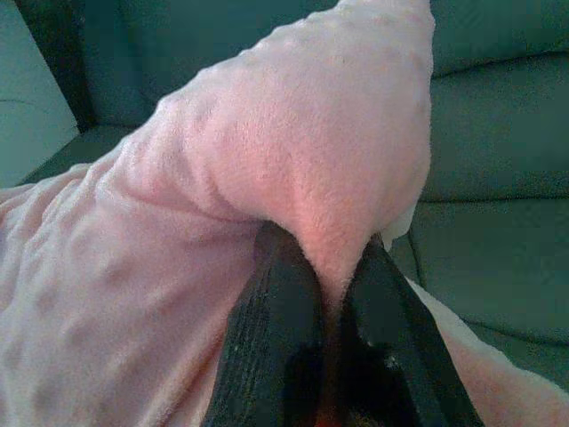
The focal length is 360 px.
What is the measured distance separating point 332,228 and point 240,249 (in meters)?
0.038

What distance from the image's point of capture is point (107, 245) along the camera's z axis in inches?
4.03

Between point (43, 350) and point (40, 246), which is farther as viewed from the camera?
point (40, 246)

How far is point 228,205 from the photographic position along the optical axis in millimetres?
95

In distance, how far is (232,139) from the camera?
0.084 meters

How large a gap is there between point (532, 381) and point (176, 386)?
82mm

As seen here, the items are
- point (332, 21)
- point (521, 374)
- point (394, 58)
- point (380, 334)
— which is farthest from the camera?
point (332, 21)

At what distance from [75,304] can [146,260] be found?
0.021 m

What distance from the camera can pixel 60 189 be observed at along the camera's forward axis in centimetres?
15.3

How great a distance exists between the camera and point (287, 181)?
0.076 m

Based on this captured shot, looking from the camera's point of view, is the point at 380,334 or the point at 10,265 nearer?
the point at 380,334

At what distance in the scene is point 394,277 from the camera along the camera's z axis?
0.219 feet

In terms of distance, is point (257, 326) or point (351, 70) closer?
point (257, 326)

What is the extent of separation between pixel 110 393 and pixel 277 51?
0.100 m

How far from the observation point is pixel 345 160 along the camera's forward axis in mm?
74

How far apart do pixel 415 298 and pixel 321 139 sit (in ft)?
0.120

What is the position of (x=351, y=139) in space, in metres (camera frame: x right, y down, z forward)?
(0.014, -0.016, 0.076)

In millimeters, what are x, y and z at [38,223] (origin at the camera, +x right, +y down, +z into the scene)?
(-94, 3, 135)

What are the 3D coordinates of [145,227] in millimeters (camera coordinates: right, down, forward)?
(-40, 4, 102)

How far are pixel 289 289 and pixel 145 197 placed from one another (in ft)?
0.199

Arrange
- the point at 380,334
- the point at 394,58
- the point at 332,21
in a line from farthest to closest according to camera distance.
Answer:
the point at 332,21, the point at 394,58, the point at 380,334

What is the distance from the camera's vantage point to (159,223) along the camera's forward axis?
102 mm

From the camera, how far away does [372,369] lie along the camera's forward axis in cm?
6.1
